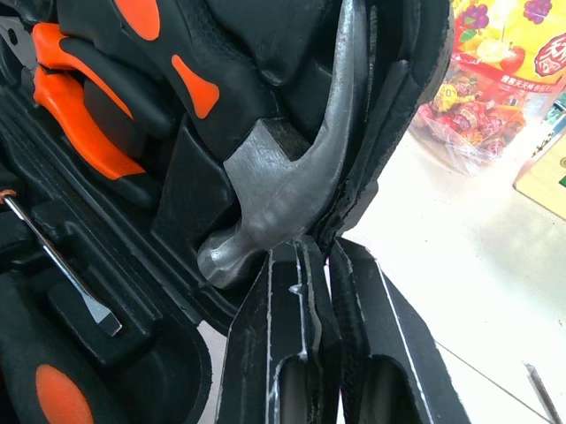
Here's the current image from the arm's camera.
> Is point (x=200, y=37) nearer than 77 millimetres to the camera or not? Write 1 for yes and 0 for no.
0
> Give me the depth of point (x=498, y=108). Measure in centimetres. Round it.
Point (x=498, y=108) sits about 31 centimetres away.
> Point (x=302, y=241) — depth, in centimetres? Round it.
Roughly 8 centimetres from the viewpoint.
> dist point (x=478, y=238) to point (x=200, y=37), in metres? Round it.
Around 0.29 metres.
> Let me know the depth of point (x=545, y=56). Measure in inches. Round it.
Roughly 10 inches from the viewpoint.
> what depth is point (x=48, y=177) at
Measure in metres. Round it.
The depth is 0.15 metres.
